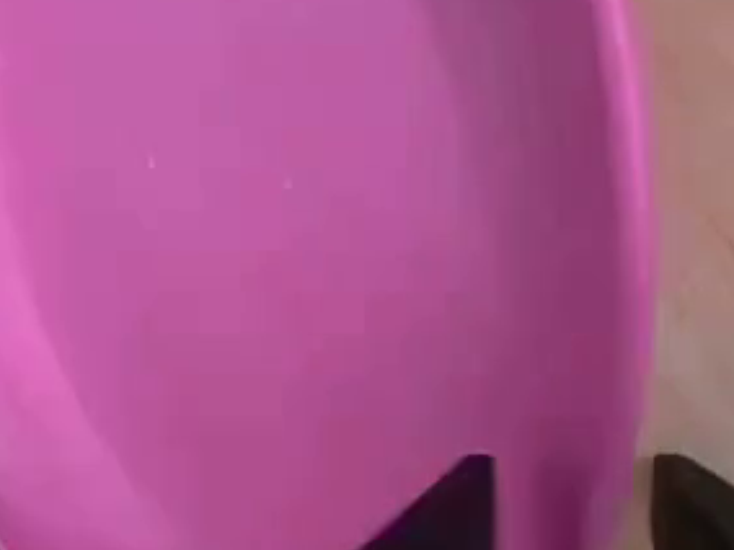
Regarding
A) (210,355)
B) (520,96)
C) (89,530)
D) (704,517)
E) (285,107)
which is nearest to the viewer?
(704,517)

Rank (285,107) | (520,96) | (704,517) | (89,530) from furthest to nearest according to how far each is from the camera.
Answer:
(89,530), (285,107), (520,96), (704,517)

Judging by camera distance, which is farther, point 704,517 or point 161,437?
point 161,437

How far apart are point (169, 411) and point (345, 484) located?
5.2 cm

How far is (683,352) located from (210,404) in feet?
0.323

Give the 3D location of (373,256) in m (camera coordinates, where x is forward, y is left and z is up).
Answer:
(0.131, -0.001, 0.003)

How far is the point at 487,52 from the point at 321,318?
5.4 cm

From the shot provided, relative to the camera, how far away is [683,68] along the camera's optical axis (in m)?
0.094

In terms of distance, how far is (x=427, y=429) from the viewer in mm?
127

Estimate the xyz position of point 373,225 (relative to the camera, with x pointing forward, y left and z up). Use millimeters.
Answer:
(130, -1, 7)

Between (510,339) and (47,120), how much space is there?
0.405 ft

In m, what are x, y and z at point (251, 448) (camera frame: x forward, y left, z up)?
(0.161, 0.021, -0.033)

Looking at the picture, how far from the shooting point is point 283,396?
0.152 m

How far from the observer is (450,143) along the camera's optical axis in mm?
116

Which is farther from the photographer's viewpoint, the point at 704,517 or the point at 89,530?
the point at 89,530

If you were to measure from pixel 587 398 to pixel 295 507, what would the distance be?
0.071m

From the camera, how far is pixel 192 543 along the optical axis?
0.179 meters

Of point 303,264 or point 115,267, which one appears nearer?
point 303,264

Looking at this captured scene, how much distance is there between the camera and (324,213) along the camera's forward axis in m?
0.137

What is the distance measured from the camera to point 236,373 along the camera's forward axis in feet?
0.529

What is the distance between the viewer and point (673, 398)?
102 mm

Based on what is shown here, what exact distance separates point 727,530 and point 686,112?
48 mm

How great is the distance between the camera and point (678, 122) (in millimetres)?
96
